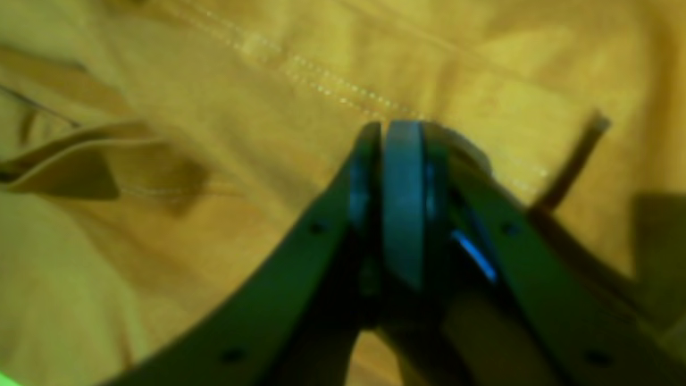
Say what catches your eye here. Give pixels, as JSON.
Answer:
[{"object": "shirt", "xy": [284, 33]}]

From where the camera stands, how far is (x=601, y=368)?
5.4 centimetres

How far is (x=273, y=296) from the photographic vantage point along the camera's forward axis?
0.070 meters

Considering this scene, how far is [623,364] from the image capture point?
0.054m

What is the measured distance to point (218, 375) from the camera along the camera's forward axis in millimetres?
57
